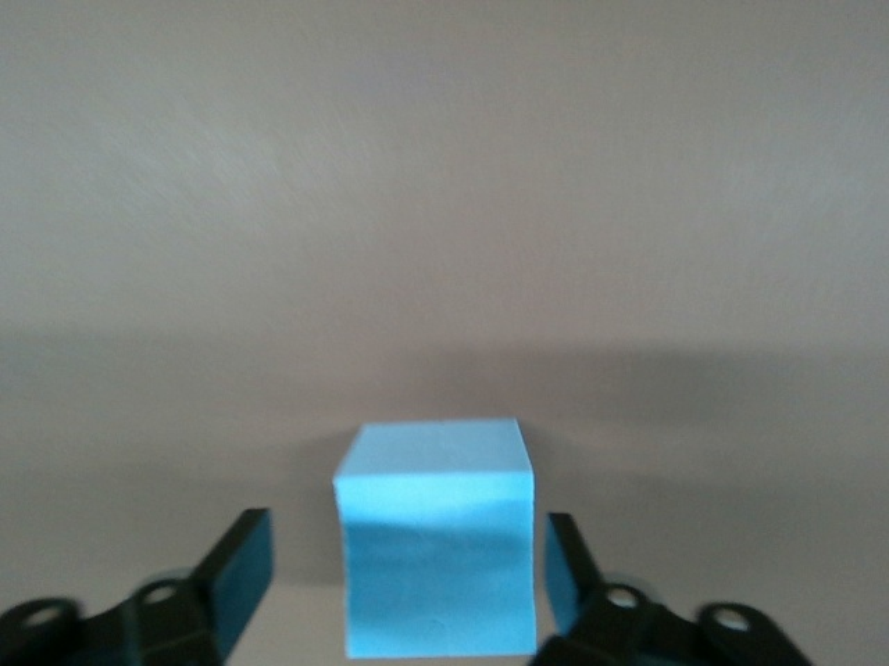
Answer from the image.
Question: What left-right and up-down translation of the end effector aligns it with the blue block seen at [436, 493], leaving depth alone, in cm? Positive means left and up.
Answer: -0.8, +1.5

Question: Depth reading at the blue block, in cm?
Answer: 15.5

